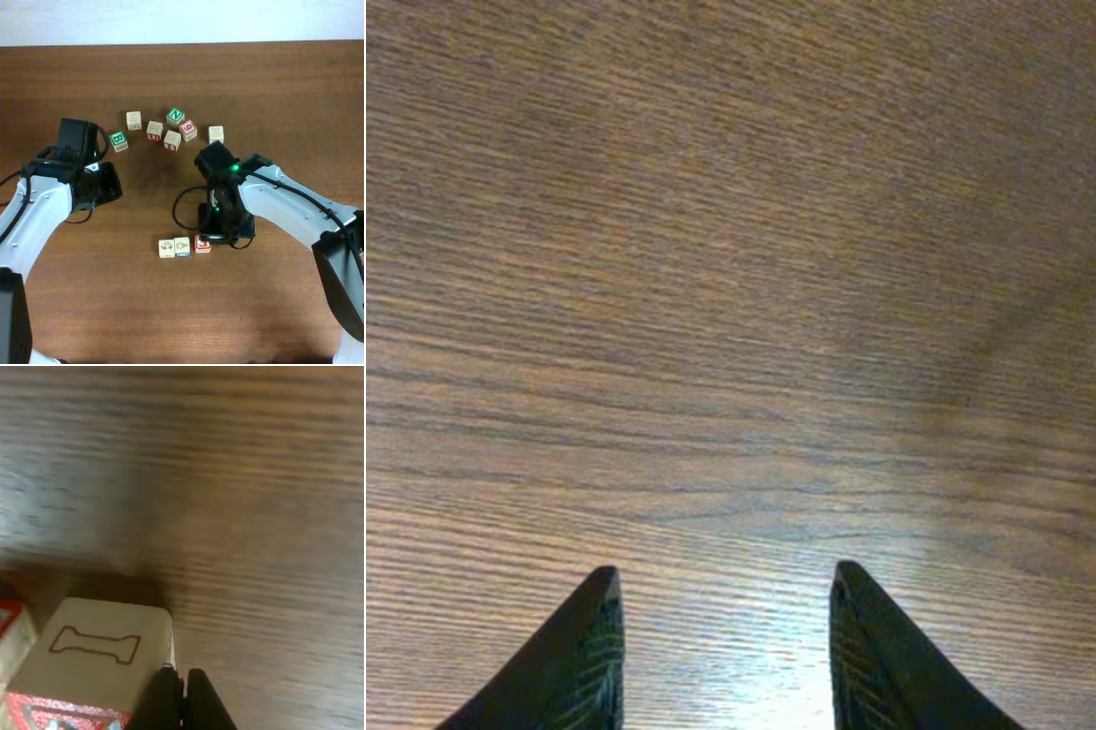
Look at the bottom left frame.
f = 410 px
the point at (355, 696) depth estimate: 10.8 cm
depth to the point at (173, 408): 7.6 cm
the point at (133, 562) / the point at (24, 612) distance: 3.9 cm
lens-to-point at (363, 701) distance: 10.9 cm
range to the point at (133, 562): 9.9 cm
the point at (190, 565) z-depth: 9.6 cm
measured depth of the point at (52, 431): 8.4 cm
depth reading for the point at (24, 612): 11.4 cm
